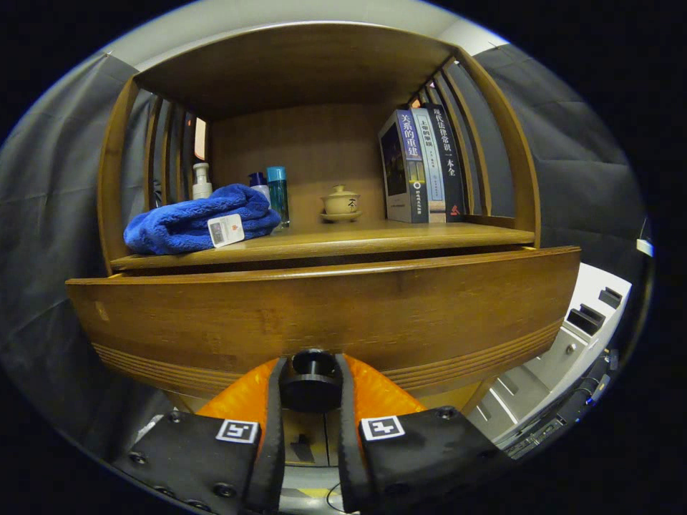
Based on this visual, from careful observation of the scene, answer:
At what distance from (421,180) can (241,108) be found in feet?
1.650

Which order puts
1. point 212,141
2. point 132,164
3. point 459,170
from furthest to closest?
point 212,141, point 459,170, point 132,164

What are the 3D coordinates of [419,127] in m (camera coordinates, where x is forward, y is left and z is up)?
(0.357, -0.152, 0.276)

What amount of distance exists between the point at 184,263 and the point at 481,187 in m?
0.445

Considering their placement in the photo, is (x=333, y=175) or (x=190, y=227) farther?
(x=333, y=175)

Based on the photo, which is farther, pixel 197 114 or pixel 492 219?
pixel 197 114

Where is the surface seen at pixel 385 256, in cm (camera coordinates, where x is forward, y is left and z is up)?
(22.7, -4.1, 0.1)

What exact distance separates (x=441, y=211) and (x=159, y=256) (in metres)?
0.443

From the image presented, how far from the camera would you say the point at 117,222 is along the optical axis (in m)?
0.212

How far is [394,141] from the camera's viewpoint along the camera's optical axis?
0.414 m

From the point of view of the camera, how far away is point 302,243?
0.222 metres

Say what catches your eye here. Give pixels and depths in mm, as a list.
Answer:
- countertop [333, 243]: 219 mm
- white pump bottle [201, 181]: 424 mm
- folded blue towel [197, 220]: 218 mm
- blue-capped bottle [277, 193]: 456 mm
- small lidded teacup [340, 202]: 479 mm

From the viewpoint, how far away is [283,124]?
515 millimetres

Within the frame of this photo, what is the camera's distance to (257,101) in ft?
1.447

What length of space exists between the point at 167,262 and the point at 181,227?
51mm

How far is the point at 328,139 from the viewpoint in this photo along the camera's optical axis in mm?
535

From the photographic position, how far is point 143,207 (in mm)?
286

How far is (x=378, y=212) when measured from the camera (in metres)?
0.587
